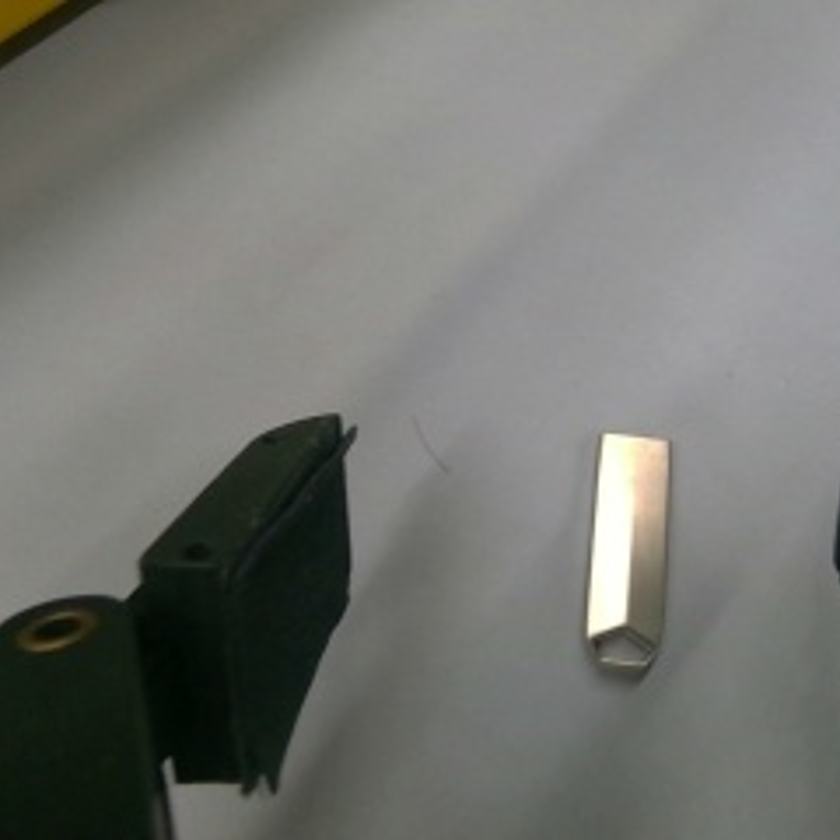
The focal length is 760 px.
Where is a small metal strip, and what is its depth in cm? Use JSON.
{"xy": [631, 516], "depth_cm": 12.4}
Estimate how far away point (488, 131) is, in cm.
16.1
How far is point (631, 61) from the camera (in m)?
0.170
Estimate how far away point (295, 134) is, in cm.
15.9
